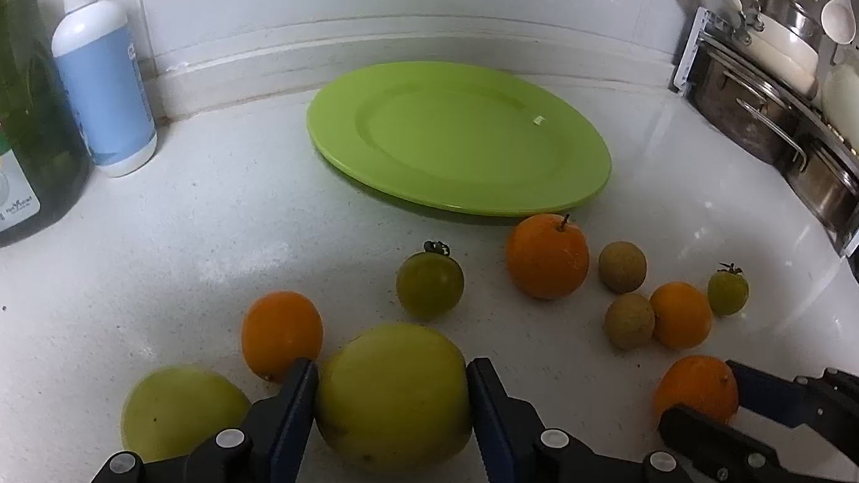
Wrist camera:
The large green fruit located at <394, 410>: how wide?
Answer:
4.4 centimeters
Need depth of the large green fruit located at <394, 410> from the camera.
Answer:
9.6 centimeters
